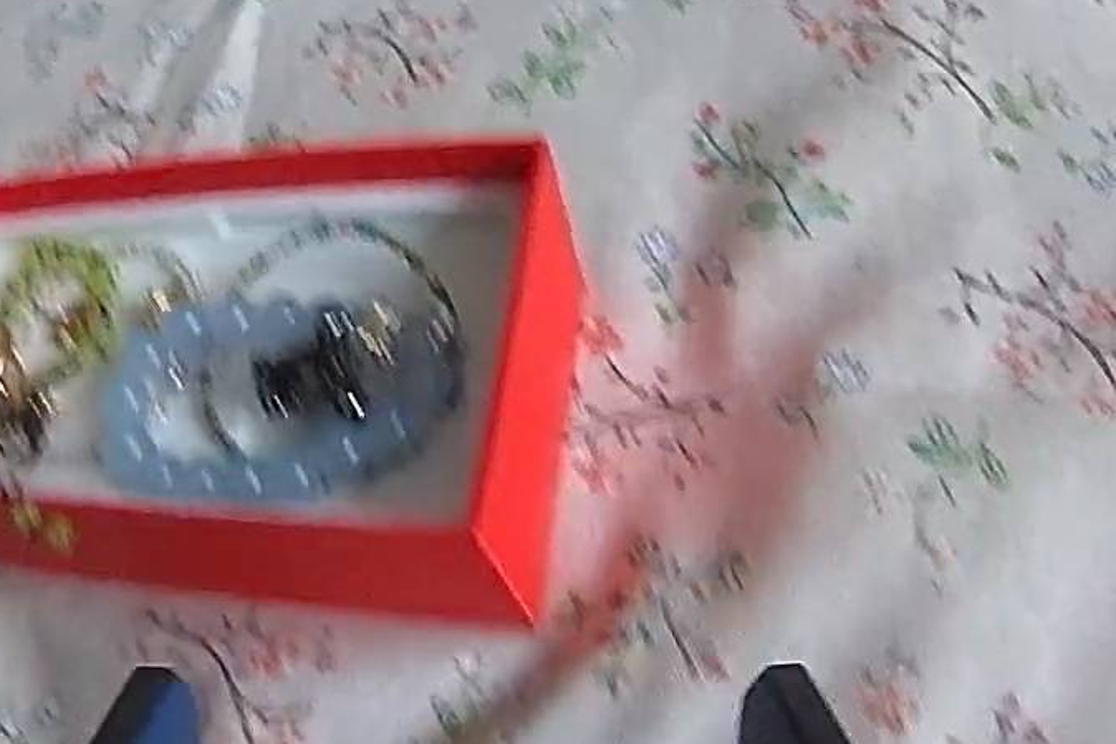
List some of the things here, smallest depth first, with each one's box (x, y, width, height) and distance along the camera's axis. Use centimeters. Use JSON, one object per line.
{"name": "black hair clip", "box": [252, 305, 142, 119], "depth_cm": 21.0}
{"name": "light blue beaded bracelet", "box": [101, 295, 361, 210], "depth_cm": 21.5}

